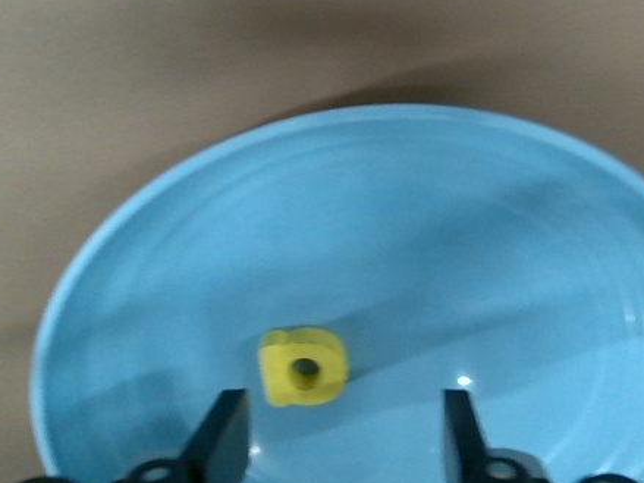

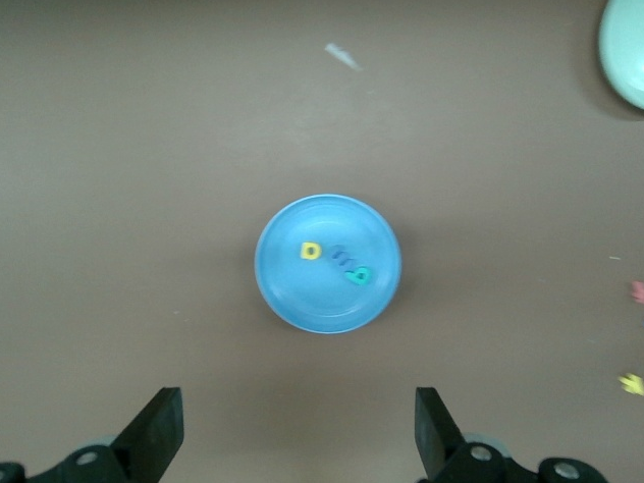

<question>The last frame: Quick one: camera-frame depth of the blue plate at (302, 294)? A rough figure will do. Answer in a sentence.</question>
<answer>The blue plate at (302, 294) has a depth from the camera of 567 mm.</answer>
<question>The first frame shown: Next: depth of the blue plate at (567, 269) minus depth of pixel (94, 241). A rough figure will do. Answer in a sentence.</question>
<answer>The additional distance from the camera to the blue plate at (567, 269), beyond pixel (94, 241), is 21 mm.</answer>
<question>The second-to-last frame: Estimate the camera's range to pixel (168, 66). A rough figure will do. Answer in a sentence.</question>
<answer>Pixel (168, 66) appears at a camera distance of 145 mm.</answer>
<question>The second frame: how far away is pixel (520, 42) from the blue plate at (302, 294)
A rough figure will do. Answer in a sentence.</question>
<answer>The distance separating the blue plate at (302, 294) and pixel (520, 42) is roughly 442 mm.</answer>
